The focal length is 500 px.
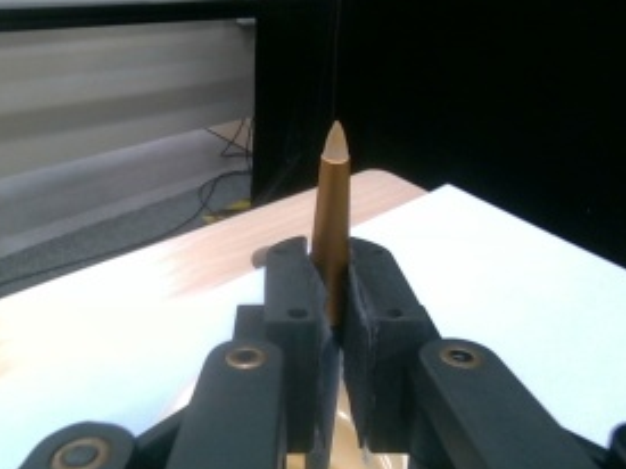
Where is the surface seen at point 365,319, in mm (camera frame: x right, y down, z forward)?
(8, 14, 80)

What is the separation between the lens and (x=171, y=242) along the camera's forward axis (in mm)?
454

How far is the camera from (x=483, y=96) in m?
1.087

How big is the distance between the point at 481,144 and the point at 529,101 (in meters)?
0.140

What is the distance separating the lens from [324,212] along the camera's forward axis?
0.310 ft

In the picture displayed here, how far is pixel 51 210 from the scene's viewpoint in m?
1.543

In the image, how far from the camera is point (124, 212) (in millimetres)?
1725

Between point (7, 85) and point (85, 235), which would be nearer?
point (7, 85)

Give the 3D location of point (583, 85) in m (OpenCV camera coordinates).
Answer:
(0.483, -0.267, 0.925)

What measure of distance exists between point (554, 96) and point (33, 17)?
953mm

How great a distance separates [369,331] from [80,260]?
5.138ft

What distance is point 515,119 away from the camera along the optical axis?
1.046m

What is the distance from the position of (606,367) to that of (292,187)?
1.301 metres

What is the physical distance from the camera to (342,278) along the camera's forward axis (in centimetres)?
9.8

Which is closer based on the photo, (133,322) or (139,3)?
(133,322)

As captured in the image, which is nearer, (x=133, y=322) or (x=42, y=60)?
(x=133, y=322)

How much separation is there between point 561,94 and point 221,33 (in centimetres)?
110.4

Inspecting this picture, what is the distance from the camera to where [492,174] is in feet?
3.678

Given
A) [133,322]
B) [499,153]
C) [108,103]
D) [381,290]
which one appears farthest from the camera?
[108,103]

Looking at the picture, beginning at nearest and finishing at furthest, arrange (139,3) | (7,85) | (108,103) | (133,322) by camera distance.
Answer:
(133,322) → (139,3) → (7,85) → (108,103)

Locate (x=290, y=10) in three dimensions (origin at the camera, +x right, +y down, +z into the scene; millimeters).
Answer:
(-60, -562, 1251)

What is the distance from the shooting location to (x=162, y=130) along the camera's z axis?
1624 mm

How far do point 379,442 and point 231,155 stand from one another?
6.945ft
